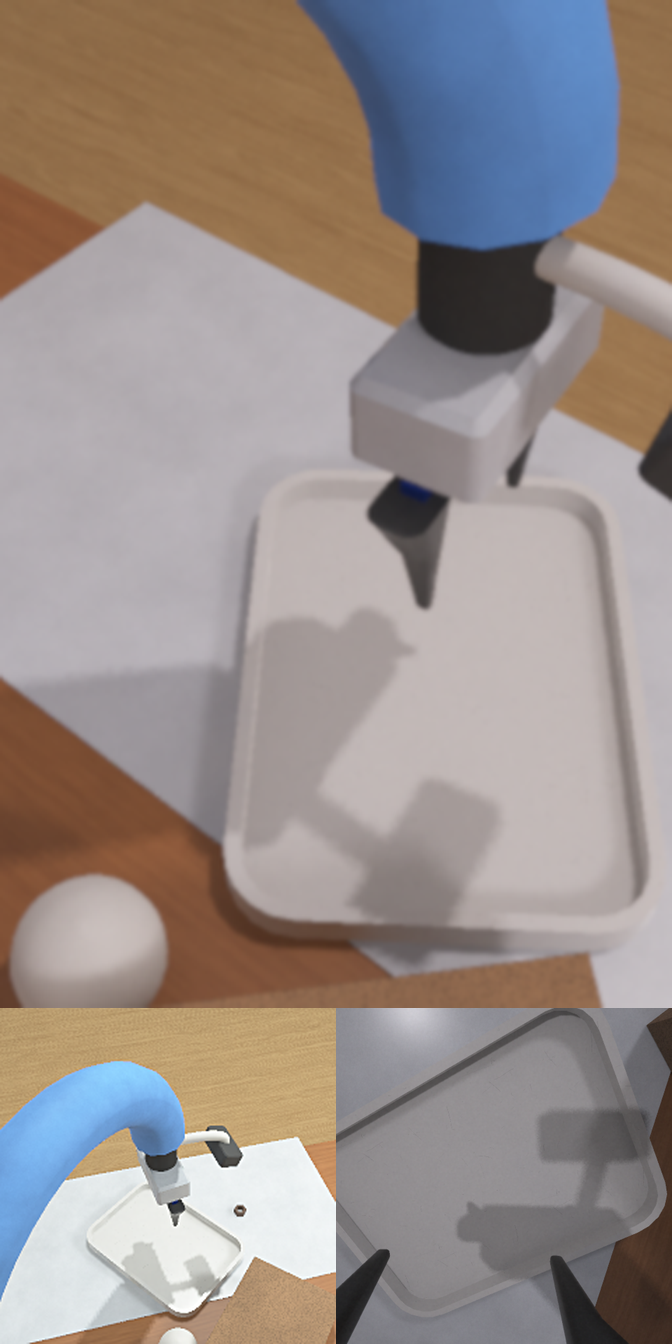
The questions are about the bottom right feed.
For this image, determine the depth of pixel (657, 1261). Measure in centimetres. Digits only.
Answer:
25.9
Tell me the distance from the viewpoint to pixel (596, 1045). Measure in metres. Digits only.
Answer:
0.193
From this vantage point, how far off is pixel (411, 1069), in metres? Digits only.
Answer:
0.197
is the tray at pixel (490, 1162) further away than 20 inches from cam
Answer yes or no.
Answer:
no
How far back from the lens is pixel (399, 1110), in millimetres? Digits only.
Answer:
203
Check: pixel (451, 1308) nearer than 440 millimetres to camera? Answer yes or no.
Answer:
yes
